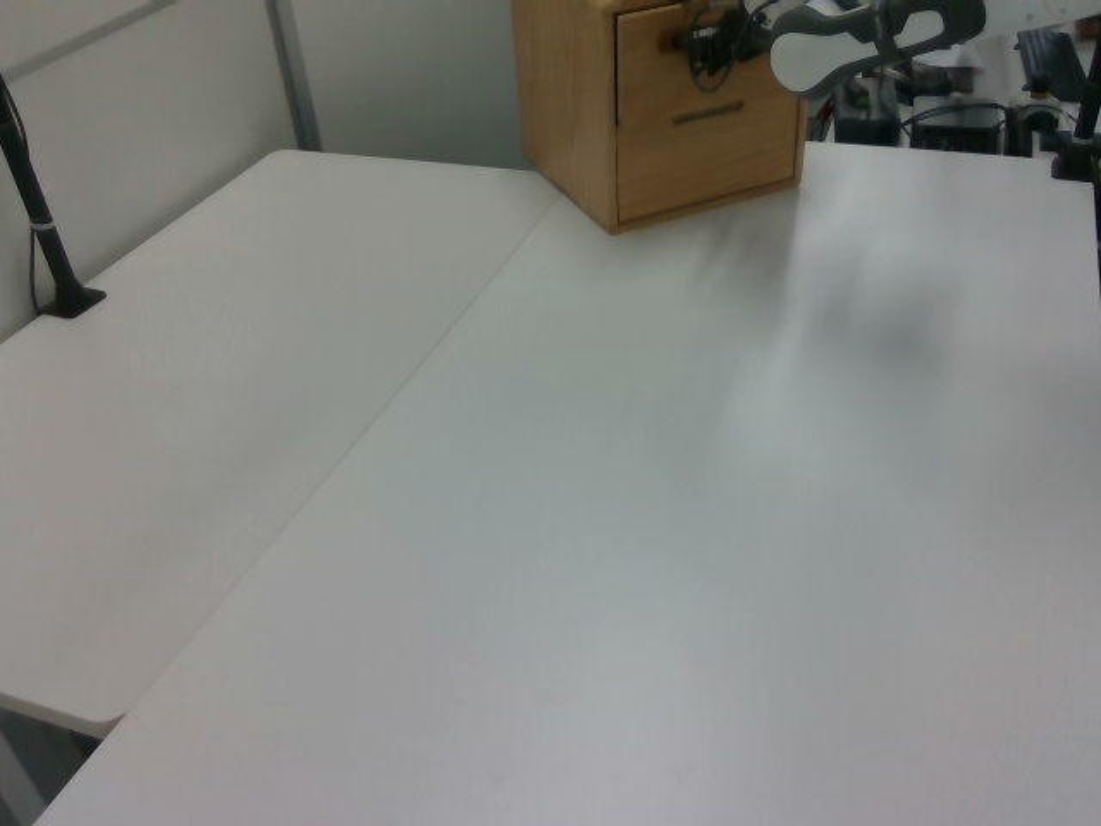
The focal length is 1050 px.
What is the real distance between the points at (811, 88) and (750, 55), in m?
0.28
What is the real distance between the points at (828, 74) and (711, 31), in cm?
26.3
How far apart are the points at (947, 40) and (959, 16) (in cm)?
2.7
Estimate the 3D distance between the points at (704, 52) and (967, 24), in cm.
45.5
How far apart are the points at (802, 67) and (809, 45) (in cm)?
2.5
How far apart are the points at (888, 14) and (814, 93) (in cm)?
13.1
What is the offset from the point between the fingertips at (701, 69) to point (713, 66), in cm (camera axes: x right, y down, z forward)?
1.6, -0.2, -0.7
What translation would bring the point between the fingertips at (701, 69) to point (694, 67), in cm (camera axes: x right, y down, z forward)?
-1.3, 0.7, -2.8
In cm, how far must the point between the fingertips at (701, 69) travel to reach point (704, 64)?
5.0
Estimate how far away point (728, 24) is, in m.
1.33
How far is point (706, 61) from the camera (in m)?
1.41
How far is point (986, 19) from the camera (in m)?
1.01
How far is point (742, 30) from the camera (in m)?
1.31
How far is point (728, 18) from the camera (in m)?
1.32
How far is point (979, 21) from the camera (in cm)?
101.5
